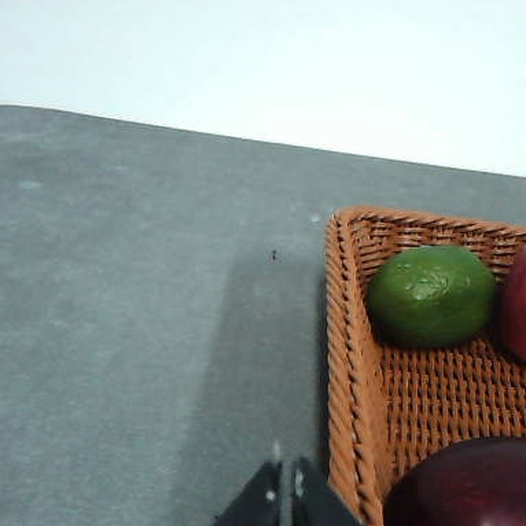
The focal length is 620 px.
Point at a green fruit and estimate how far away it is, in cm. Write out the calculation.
Pixel: (431, 294)
Edges: (367, 295), (493, 295)
Size in pixels = 493 - 367 = 126 px
Real size: about 7.1 cm
Distance from the camera = focal length * real size / size in pixels = 620 * 7.1 / 126 = 34.9 cm
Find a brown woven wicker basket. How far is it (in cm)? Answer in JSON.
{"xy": [401, 404], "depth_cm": 32.0}
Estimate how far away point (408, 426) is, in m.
0.306
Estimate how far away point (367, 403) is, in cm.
24.2
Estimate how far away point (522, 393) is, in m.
0.343
